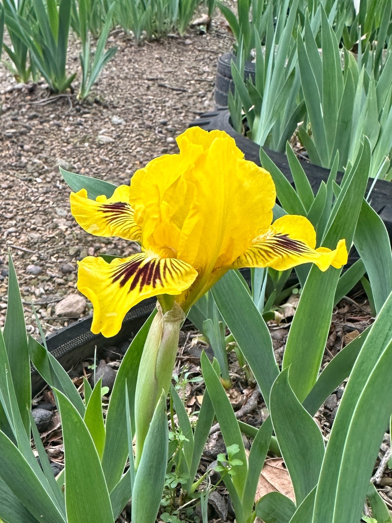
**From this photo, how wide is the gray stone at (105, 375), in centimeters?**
1.7 cm

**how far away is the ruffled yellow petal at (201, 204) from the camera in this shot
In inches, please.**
9.1 in

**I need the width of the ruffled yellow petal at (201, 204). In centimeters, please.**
4.6 cm

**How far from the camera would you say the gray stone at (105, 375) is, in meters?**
0.401 m

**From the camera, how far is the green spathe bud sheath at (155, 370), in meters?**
0.244 m

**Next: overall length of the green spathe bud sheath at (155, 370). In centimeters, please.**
5.5 cm

